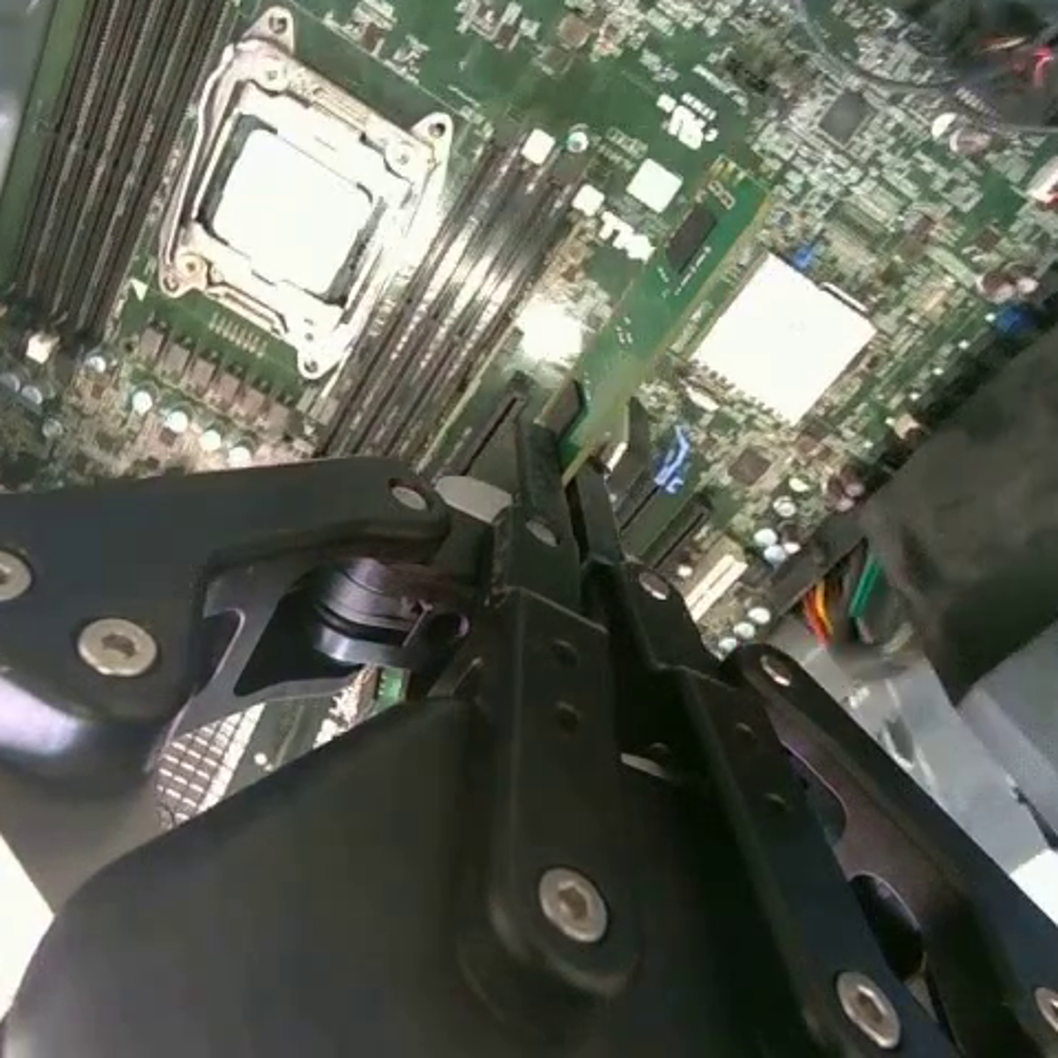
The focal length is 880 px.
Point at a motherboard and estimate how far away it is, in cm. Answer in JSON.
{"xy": [305, 230], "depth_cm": 28.6}
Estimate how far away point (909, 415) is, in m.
0.30
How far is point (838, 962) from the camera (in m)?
0.07
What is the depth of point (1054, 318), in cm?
26.9
